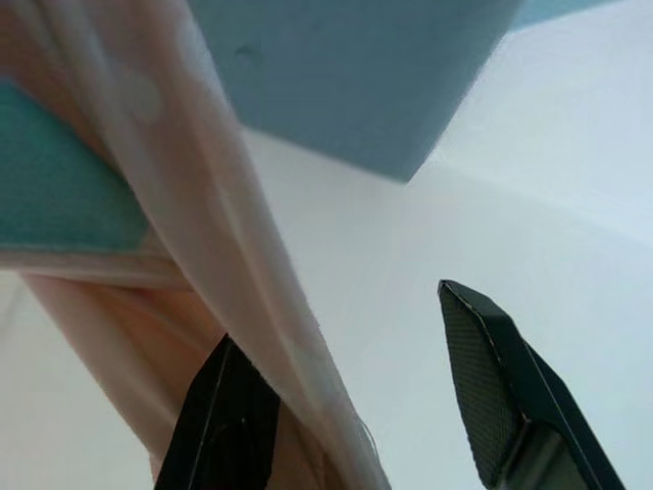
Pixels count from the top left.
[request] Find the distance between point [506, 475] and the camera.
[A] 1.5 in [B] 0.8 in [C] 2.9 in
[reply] [C]
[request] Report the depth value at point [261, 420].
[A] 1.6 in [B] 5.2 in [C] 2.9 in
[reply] [C]
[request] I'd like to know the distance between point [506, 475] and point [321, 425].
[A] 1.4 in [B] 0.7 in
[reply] [A]
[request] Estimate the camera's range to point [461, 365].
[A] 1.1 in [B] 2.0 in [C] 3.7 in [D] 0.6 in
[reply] [C]
